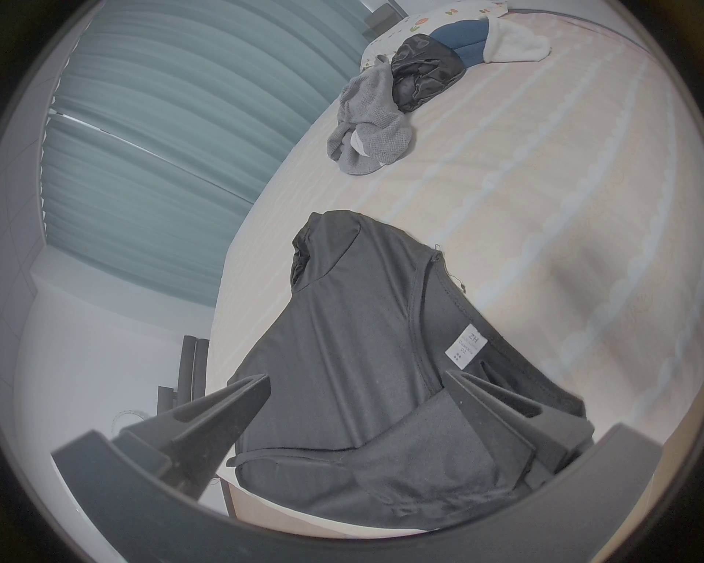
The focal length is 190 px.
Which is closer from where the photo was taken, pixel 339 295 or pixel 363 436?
pixel 363 436

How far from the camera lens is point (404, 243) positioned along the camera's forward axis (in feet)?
0.663

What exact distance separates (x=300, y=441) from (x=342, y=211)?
338 mm

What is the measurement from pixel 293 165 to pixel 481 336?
3.001ft

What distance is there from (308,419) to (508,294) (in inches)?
10.47

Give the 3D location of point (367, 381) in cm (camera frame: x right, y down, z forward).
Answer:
(1.7, 10.3, 18.2)

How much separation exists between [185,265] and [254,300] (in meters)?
1.868

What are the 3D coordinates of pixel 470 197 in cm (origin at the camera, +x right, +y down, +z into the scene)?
(12.4, -8.7, 17.0)

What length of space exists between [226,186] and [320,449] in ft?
5.513

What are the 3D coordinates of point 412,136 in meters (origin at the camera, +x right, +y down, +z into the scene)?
(0.102, -0.240, 0.263)

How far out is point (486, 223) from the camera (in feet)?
0.500

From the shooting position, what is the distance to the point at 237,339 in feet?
1.702

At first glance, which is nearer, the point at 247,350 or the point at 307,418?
the point at 307,418

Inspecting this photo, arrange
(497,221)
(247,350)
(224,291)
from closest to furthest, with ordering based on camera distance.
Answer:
(497,221), (247,350), (224,291)

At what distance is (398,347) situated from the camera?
0.567 feet

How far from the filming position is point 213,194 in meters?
1.224

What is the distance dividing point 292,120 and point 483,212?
143.4 cm

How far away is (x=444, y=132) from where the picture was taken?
0.218 m

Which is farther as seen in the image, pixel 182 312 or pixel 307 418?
pixel 182 312

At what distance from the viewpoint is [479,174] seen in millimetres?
167

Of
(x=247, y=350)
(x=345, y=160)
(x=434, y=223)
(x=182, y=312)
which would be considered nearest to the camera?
(x=434, y=223)

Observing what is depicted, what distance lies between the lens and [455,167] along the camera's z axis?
19.1 centimetres

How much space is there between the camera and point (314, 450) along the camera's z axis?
0.622ft
